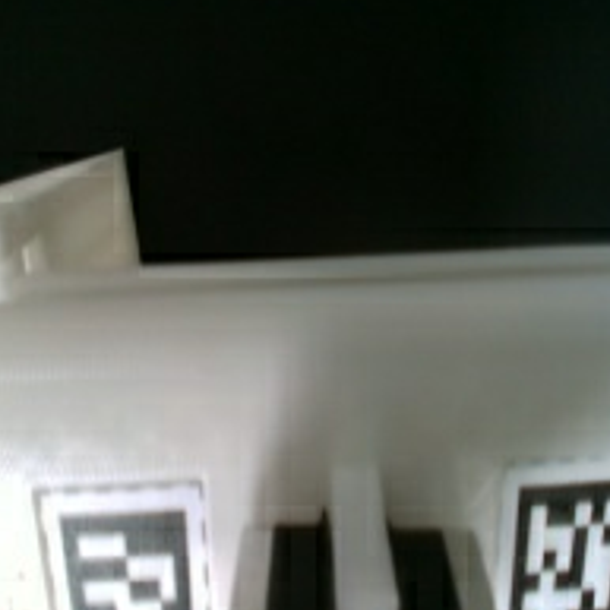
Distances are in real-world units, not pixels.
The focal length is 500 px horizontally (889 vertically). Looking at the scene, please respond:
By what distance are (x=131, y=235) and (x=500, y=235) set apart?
10.2cm

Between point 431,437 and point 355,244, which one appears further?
point 355,244

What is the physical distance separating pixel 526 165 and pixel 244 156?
0.252 ft

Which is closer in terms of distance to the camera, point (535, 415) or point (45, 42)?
point (535, 415)

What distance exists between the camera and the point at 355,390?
0.079 metres

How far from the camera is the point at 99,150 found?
136 mm

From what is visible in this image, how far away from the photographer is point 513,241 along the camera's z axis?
0.455ft

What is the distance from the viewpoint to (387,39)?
130 millimetres

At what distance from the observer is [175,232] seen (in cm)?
13.9

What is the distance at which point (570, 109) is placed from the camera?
13.3 cm

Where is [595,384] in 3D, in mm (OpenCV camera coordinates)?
(47, 7, 79)

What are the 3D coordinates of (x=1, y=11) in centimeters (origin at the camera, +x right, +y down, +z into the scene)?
(-7.8, -4.2, 13.0)

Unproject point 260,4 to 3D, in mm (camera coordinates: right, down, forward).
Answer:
(-11, -44, 129)

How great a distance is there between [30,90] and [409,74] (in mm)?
100

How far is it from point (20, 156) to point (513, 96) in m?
0.132

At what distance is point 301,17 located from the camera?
13.0 cm

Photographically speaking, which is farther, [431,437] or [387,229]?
[387,229]

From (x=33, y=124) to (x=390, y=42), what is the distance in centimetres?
9.5

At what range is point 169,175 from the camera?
0.137 meters

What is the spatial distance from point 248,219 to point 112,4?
0.046 m

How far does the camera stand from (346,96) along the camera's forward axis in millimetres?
133
